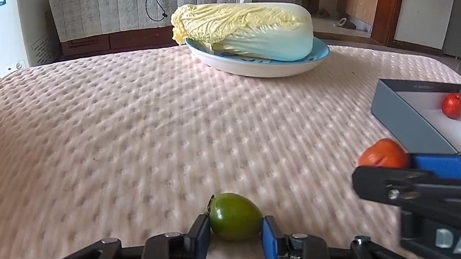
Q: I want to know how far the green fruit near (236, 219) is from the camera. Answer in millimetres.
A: From the lens, the green fruit near (236, 219) is about 147 mm away.
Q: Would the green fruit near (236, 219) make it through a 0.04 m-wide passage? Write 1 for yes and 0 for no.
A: 1
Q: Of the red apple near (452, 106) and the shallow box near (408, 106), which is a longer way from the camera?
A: Between the red apple near (452, 106) and the shallow box near (408, 106), the one lying at greater depth is the red apple.
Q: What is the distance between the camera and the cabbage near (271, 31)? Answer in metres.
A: Looking through the camera, the cabbage near (271, 31) is about 0.340 m away.
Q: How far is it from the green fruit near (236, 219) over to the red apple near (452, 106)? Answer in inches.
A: Measured point to point, the green fruit near (236, 219) and the red apple near (452, 106) are 13.0 in apart.
